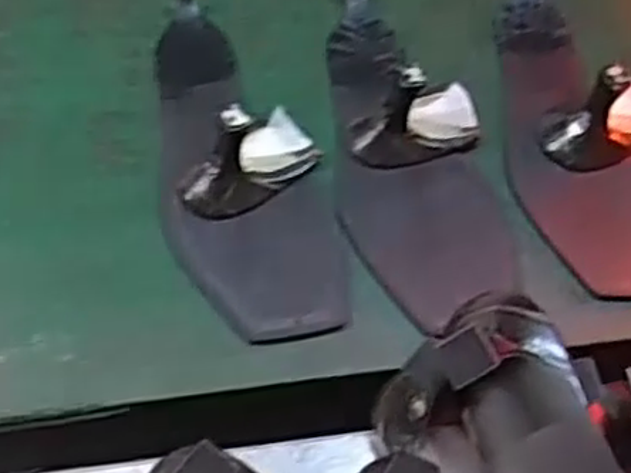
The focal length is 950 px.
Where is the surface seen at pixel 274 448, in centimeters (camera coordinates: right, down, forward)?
(-1.9, 9.8, 43.8)

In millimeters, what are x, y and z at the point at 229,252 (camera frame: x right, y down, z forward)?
(-47, 9, 517)

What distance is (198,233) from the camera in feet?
1.72

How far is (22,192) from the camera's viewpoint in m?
0.54

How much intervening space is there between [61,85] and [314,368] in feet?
0.80

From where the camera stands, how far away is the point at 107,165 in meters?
0.55

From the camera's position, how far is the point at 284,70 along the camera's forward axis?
0.59m

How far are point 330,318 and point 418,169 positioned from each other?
0.11 metres

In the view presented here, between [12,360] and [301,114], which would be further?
[301,114]

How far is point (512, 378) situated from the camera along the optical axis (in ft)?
1.27

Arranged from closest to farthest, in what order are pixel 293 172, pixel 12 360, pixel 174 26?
1. pixel 12 360
2. pixel 293 172
3. pixel 174 26

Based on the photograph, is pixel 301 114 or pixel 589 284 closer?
pixel 589 284

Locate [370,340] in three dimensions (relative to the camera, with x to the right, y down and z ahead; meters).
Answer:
(0.028, 0.053, 0.478)

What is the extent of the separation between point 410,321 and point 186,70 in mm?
220

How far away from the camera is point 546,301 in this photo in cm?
49.6

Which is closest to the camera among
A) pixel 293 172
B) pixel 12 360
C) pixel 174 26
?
pixel 12 360

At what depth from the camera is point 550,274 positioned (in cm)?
50.4

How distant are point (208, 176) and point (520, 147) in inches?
7.26

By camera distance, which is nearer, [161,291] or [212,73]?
[161,291]

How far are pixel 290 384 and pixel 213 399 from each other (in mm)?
39

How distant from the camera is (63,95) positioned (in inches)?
22.64

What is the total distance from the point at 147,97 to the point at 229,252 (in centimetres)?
12.1

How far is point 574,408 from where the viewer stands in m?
0.37
